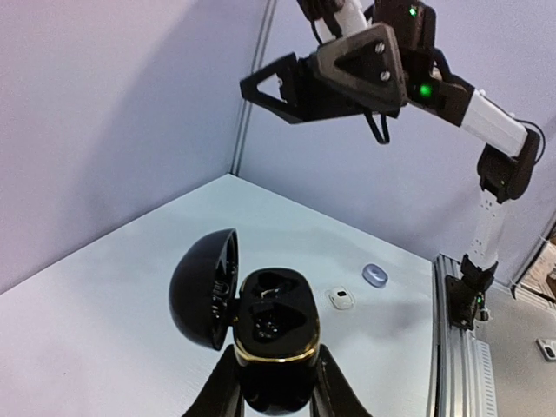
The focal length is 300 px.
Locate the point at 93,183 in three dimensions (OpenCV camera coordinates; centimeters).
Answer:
(-35.0, -4.0, 49.3)

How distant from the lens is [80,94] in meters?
0.389

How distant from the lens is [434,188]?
76.2 centimetres

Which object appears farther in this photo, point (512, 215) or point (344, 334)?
point (512, 215)

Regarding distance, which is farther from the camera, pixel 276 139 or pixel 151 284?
pixel 276 139

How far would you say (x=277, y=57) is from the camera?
0.817 meters

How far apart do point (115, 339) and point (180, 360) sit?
104 mm

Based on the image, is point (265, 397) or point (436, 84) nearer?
point (265, 397)

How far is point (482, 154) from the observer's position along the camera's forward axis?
1.435 ft

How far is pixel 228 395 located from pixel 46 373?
1.357 ft

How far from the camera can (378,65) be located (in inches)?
7.51

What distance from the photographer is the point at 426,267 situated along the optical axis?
744 millimetres

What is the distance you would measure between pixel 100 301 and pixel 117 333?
73mm

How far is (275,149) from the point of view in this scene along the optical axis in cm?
93.0

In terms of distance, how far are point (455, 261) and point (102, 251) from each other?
0.953 meters

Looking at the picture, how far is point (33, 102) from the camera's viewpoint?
1.034 feet

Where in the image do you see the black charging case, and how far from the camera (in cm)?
(270, 340), 7.3 cm

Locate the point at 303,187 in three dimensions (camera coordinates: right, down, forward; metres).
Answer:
(0.089, -0.055, 0.935)
